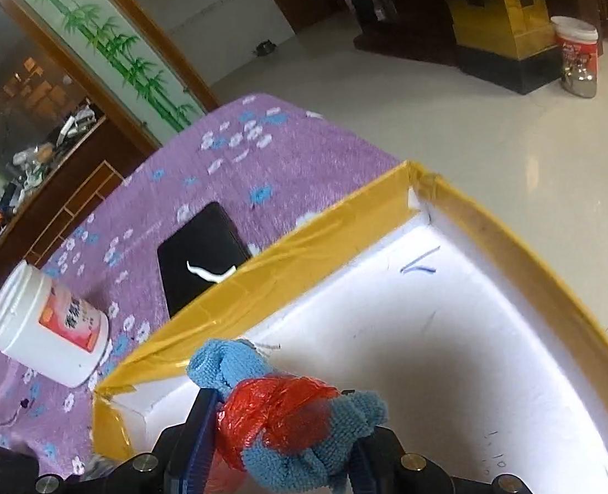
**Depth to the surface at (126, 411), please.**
17.6 cm

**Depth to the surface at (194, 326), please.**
17.3 cm

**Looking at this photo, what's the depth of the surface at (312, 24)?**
395.6 cm

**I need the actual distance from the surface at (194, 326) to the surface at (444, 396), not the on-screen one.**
13.0 cm

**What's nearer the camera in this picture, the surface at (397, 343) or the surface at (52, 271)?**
the surface at (397, 343)

